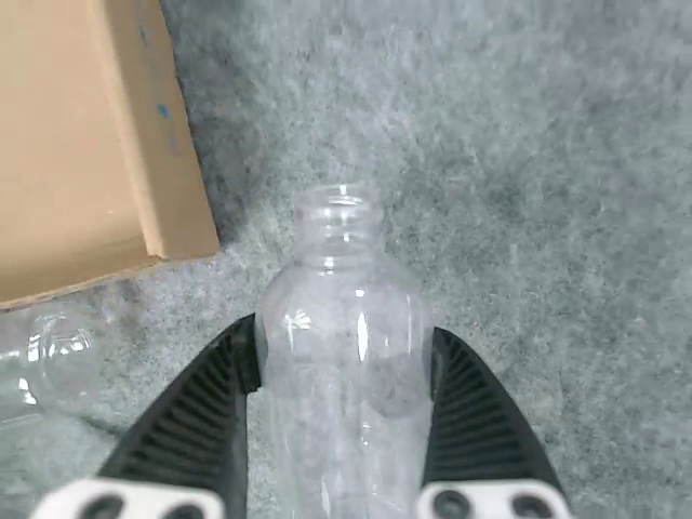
Prompt: The open bottle seen at [341, 285] closer than 27 cm to the lens? Return a boolean.
Response: True

Prompt: For this image, determine the depth of the surface at [156, 360].
Response: Roughly 20.1 cm from the viewpoint.

Prompt: Find the depth of the surface at [559, 269].
Response: I'd say 19.8 cm.

Prompt: Tell me which of the surface at [669, 115] and the surface at [426, 363] is more distant from the lens.
Response: The surface at [669, 115] is the more distant one.

